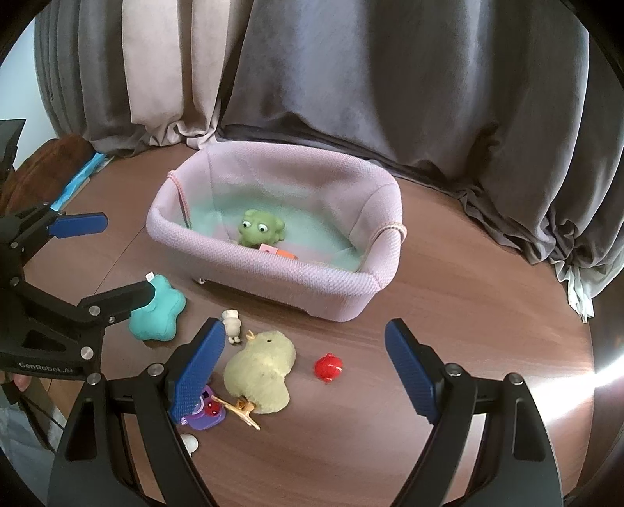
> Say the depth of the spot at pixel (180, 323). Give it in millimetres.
235
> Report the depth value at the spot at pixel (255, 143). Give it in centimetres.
24.8
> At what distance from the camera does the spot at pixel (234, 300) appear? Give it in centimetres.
25.8
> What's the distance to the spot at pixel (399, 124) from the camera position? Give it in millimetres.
351
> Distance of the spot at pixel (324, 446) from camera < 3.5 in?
No
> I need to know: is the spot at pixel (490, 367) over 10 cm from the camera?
Yes
